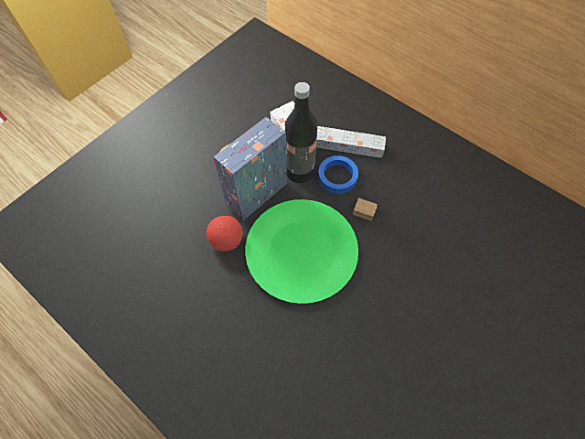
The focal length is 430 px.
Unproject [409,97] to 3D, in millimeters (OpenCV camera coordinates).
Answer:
(358, -375, 1333)

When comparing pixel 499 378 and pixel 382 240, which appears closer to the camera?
pixel 499 378

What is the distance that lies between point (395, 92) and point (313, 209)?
53.6 cm

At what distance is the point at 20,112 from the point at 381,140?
180.1 centimetres

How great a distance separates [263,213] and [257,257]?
0.379 ft

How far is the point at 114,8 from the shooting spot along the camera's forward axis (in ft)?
7.898

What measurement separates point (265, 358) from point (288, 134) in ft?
1.621

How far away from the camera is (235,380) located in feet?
2.974

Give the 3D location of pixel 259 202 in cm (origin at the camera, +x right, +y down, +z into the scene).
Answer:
(-8.3, -4.2, 108.1)

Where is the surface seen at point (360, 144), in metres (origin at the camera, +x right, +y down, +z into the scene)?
(0.180, -0.199, 1.148)

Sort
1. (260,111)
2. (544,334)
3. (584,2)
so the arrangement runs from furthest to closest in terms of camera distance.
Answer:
(260,111), (544,334), (584,2)

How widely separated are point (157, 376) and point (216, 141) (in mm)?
620

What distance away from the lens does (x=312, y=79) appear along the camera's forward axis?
51.44 inches

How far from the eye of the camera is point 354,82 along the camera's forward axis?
1299 mm

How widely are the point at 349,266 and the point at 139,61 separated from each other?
1.768 m

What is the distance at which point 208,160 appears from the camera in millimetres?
1168

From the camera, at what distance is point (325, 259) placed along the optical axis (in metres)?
1.030

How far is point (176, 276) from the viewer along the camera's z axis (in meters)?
1.014

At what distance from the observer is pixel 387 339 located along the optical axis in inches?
37.24

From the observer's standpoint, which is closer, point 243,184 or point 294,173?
point 243,184

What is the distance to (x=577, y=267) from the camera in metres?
1.024

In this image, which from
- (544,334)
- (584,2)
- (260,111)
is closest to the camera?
(584,2)
